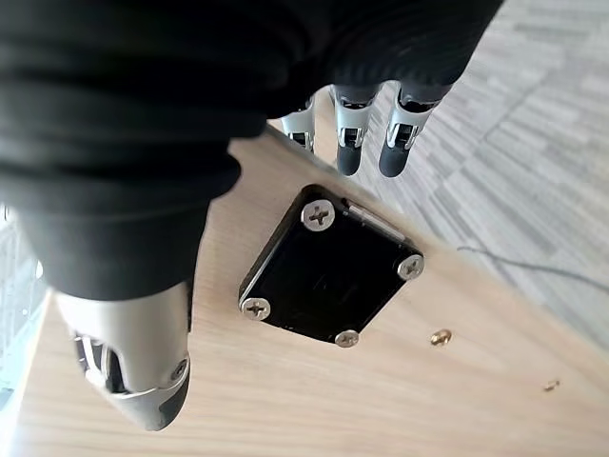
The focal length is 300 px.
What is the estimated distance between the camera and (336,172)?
100mm

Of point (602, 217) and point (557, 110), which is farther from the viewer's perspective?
point (557, 110)

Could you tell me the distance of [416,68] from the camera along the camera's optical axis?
0.262 feet

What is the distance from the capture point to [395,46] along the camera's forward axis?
0.226 feet

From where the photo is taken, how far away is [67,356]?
0.11m

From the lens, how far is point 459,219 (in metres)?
1.04

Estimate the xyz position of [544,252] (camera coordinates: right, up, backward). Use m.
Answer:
(0.664, -0.027, -0.782)

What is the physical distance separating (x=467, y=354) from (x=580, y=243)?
844 mm

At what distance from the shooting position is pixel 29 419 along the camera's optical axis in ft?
0.38

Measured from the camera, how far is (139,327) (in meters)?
0.07

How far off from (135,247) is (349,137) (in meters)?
0.15

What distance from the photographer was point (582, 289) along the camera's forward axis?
26.94 inches

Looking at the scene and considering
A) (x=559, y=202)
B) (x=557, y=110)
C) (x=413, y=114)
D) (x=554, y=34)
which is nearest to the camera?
(x=413, y=114)

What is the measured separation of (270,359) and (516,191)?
1062 millimetres

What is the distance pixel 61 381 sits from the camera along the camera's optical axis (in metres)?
0.11

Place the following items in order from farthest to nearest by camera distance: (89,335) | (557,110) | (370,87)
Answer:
(557,110) → (370,87) → (89,335)

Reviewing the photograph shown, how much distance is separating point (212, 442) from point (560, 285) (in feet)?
2.94

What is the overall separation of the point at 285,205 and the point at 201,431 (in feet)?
0.42

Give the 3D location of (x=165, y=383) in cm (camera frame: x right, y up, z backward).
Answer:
(-3.5, -3.9, -8.5)

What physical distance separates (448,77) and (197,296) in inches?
4.26

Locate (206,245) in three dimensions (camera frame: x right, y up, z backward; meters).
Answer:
(-0.028, -0.001, -0.102)

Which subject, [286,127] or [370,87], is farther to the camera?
[286,127]

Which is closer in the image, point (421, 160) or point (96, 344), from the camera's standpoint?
point (96, 344)
